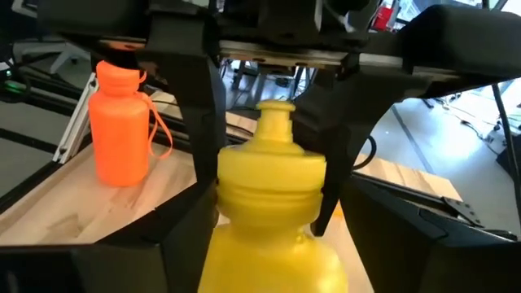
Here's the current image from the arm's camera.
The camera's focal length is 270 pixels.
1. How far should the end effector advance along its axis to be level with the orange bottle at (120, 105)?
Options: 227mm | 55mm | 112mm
227mm
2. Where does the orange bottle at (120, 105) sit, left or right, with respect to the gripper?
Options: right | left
left
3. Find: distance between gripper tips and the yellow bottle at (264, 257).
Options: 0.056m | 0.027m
0.027m
